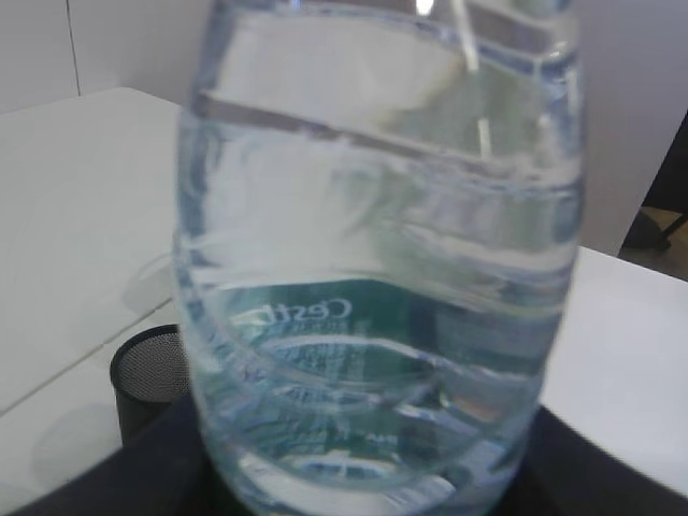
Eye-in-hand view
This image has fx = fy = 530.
point 586,274 minus point 661,498 depth (cm) = 69.5
point 654,131 depth (cm) = 144.0
sensor-to-point 83,80 distance (cm) = 109.1
point 157,79 camera depth (cm) = 124.1
viewer distance to point 134,122 (cm) = 102.6
distance from point 586,274 to point 661,498 (cm) = 76.0
